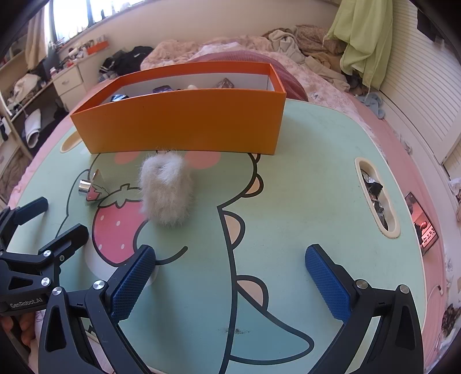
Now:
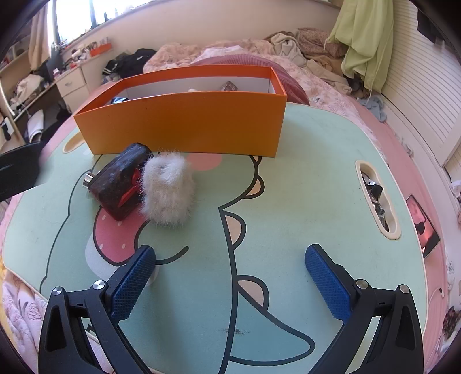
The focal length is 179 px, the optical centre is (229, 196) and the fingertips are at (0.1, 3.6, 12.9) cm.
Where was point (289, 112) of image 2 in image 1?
[288, 108]
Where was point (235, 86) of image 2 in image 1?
[232, 84]
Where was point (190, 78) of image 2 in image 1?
[187, 75]
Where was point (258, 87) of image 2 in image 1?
[256, 84]
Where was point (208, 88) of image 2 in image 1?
[205, 85]
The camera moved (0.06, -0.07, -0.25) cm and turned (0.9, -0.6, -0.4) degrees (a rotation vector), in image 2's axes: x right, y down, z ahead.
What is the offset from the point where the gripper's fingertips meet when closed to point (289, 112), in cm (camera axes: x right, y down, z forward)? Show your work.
Same point in image 1: (288, 108)
Lens distortion: too large to triangulate
Depth by eye ≈ 24.6 cm
Right of the camera ≈ 9.3 cm
Down from the camera ≈ -13.1 cm
Offset = (right, down, depth) − fingertips = (9.3, -13.1, 24.6) − (0.1, 3.6, 12.9) = (9.2, -16.7, 11.7) cm
Between the fingers? no
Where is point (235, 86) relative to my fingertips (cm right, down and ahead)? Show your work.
Same point in image 1: (232, 84)
Lens distortion: too large to triangulate
Depth by eye ≈ 22.9 cm
Right of the camera ≈ 0.8 cm
Down from the camera ≈ -16.3 cm
Offset = (right, down, depth) − fingertips = (0.8, -16.3, 22.9) − (0.1, 3.6, 12.9) = (0.7, -19.9, 10.0) cm
Between the fingers? no
